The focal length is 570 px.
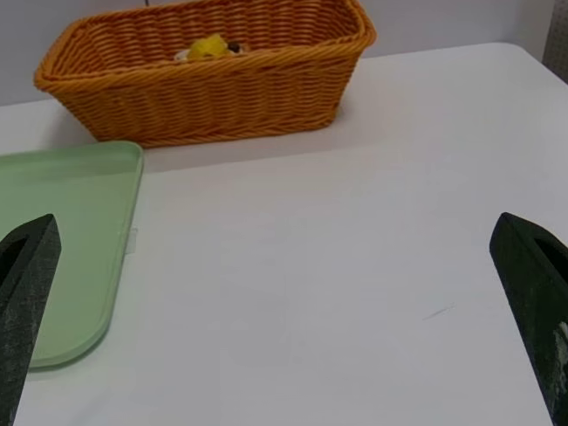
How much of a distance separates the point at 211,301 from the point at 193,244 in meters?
0.062

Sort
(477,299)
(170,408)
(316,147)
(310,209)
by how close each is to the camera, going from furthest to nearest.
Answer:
(316,147)
(310,209)
(477,299)
(170,408)

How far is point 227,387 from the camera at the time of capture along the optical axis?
0.296 meters

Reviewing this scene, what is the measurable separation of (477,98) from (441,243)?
0.736 feet

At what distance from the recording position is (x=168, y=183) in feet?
1.541

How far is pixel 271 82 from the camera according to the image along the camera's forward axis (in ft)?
1.566

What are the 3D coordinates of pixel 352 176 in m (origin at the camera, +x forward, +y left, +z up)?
(0.459, -0.052, 0.028)

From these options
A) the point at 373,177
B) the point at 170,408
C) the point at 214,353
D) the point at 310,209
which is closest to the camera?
the point at 170,408

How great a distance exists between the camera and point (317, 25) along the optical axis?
60.8 centimetres

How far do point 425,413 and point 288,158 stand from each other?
0.265 m

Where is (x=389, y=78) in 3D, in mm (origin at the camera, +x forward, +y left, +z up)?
(609, -106, 137)

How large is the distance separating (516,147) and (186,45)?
1.143 ft

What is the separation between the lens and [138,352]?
12.55 inches

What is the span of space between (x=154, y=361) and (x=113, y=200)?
0.591 feet

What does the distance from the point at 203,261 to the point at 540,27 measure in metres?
0.501

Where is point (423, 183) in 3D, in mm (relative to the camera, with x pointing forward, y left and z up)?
(444, -104, 21)

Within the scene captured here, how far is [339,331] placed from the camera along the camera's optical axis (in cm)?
32.5

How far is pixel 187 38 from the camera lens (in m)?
0.619

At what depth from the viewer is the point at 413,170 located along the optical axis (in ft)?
1.508

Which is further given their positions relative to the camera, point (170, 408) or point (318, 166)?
point (318, 166)

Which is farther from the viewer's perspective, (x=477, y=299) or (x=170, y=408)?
(x=477, y=299)

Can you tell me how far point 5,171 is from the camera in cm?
50.6

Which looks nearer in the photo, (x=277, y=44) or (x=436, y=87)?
(x=436, y=87)
